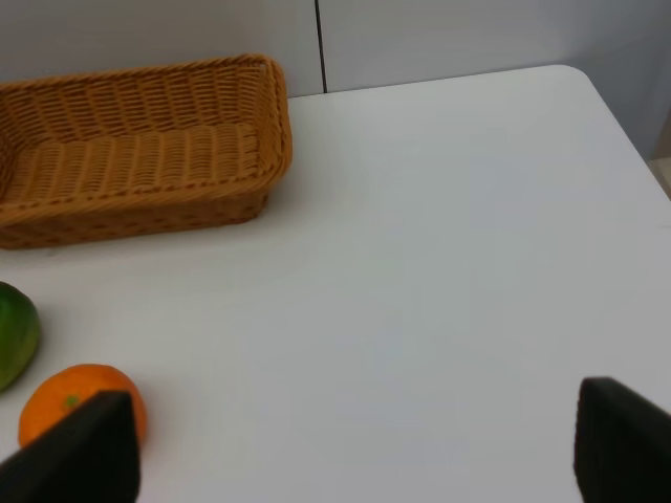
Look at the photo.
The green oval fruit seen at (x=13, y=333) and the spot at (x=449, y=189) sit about 14.1 in from each other.
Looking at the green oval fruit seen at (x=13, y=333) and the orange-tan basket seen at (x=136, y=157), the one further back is the orange-tan basket.
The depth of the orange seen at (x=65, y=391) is 14.7 in.
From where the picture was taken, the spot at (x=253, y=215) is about 21.4 in away.
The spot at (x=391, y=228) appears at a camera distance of 21.0 in.
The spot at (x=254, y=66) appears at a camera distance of 24.3 in.
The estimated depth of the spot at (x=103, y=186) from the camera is 23.4 in.
